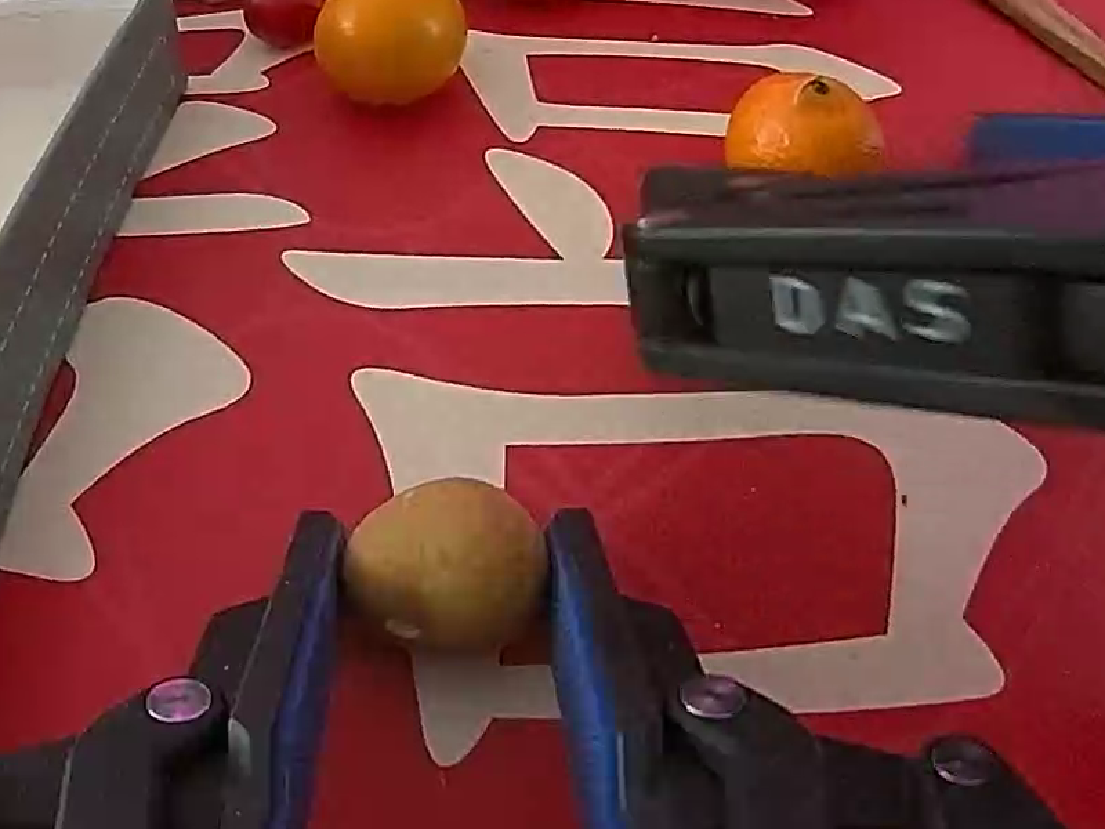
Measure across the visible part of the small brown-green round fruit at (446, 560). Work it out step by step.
Actual size ≈ 2.4 cm
Opposite edges: (439, 653), (453, 477)
Apparent size = √((453 - 439)² + (653 - 477)²) = 177 px
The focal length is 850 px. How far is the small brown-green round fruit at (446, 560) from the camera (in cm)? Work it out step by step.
Distance from the camera = focal length · actual size / apparent size = 850 · 2.4 / 177 = 11.5 cm
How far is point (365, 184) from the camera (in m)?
0.185
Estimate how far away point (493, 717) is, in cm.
11.4
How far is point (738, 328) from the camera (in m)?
0.098
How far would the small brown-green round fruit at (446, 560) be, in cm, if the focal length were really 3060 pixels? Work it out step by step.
Distance from the camera = focal length · actual size / apparent size = 3060 · 2.4 / 177 = 41.5 cm
